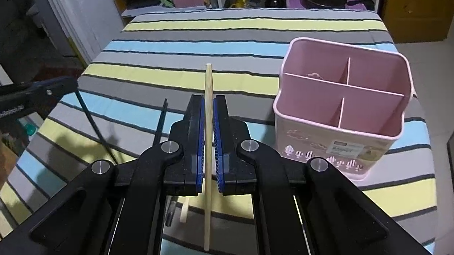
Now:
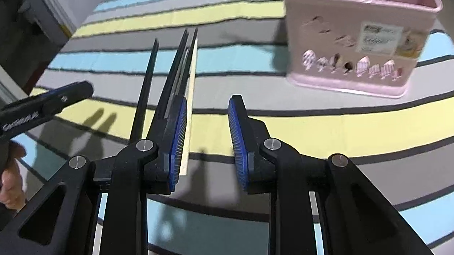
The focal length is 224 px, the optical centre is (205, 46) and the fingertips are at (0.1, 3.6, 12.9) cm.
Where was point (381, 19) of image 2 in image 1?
[348, 139]
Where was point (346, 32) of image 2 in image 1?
[320, 142]
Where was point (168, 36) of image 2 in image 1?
[177, 98]
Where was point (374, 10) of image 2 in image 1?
[342, 134]
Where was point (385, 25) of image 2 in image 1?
[351, 143]
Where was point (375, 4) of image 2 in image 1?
[343, 132]
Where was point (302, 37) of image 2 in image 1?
[286, 138]
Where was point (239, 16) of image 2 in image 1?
[240, 90]
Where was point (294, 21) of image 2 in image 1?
[282, 128]
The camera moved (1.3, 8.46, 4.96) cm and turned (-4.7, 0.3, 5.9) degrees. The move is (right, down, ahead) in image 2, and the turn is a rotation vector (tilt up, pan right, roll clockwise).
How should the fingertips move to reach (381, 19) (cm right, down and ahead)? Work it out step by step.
Same point in image 1: (348, 139)
Lens distortion: too large to triangulate
Depth by eye ~ 13.2 cm
Right of the camera ~ 13.6 cm
Down from the camera ~ -2.1 cm
Offset = (right, down, depth) - fingertips = (13.6, -2.1, 13.2) - (0.1, 3.6, 12.9) = (13.5, -5.7, 0.3) cm
Between the fingers? no
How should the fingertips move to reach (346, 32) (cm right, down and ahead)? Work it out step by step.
Same point in image 1: (320, 142)
Lens distortion: too large to triangulate
Depth by eye ~ 15.9 cm
Right of the camera ~ 11.7 cm
Down from the camera ~ -1.2 cm
Offset = (right, down, depth) - fingertips = (11.7, -1.2, 15.9) - (0.1, 3.6, 12.9) = (11.6, -4.8, 3.0) cm
Between the fingers? no
